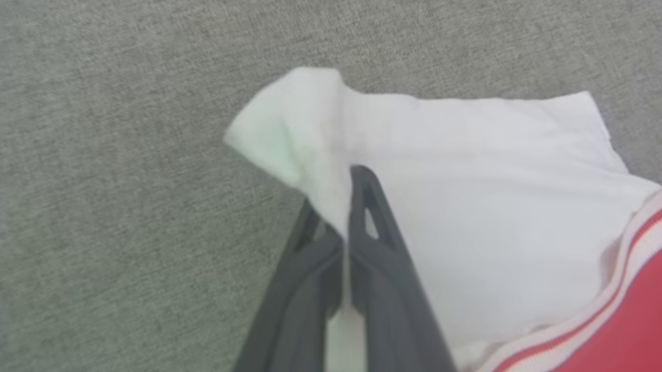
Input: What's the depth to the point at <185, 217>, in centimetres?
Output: Around 14.5 centimetres
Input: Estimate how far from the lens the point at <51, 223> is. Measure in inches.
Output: Around 5.5 inches
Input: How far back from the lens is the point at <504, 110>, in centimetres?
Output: Around 16.0 centimetres
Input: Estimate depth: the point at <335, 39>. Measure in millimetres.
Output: Around 158 millimetres
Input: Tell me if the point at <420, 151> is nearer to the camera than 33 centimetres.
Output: Yes
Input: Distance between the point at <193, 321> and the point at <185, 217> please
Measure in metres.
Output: Around 0.032 metres
